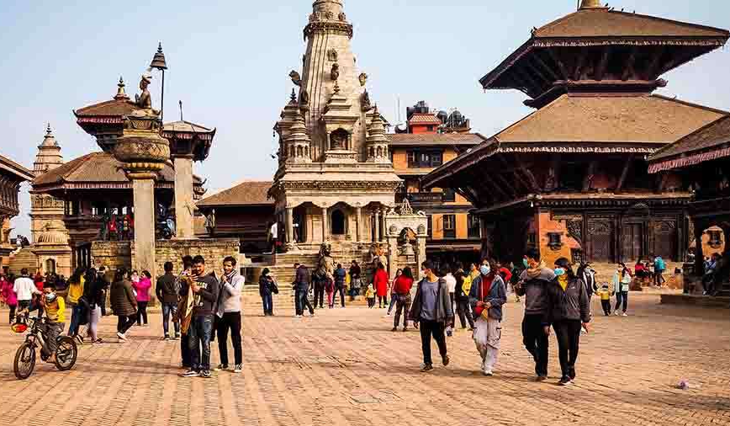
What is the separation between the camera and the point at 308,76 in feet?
187

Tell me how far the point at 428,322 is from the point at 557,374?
2.08 meters

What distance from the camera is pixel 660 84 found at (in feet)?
134

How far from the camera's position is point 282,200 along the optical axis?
54.4 meters

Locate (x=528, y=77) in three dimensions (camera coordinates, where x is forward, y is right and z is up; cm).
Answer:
(4359, 978, 810)

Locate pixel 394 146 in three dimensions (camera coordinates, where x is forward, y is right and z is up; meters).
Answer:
(65.13, 2.60, 5.97)

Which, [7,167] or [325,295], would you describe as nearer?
[325,295]

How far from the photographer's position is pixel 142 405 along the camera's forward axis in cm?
867

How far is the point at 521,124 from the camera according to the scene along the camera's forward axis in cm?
3488

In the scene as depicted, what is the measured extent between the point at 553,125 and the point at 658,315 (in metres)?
15.3

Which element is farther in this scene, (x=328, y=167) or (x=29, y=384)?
(x=328, y=167)

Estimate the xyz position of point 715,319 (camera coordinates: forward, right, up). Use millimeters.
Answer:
(20069, 9542, -2903)

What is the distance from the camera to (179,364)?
39.8ft

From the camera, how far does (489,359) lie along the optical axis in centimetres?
1097

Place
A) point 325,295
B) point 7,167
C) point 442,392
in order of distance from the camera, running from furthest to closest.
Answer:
point 7,167 → point 325,295 → point 442,392

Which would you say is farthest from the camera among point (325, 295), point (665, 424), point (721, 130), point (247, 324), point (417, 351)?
point (325, 295)

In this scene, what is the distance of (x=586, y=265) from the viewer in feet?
63.0

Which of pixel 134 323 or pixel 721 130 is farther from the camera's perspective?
pixel 721 130

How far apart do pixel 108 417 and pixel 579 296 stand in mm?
6343

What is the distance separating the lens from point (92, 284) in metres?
14.9

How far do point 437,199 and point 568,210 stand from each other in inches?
1203

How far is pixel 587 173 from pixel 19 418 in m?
30.4

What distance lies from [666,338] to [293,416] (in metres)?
10.5
